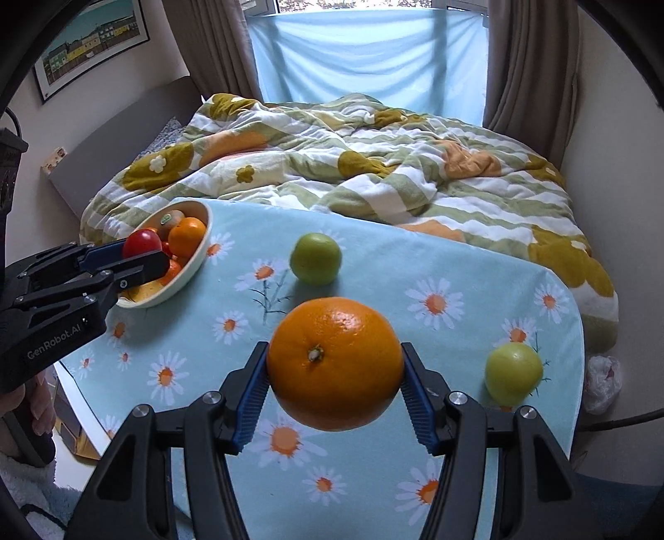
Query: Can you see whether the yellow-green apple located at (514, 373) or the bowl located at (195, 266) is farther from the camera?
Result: My answer is the bowl.
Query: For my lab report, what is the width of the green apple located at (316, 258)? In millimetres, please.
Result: Somewhere near 49 millimetres.
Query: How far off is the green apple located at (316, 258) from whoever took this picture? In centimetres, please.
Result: Approximately 23.9 centimetres.
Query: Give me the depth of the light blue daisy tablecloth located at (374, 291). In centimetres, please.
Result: The light blue daisy tablecloth located at (374, 291) sits about 26.1 centimetres away.
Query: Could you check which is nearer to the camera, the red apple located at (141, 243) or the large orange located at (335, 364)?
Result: The large orange, I think.
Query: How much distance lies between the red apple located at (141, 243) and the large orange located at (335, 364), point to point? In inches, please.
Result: Around 5.9 inches, point to point.
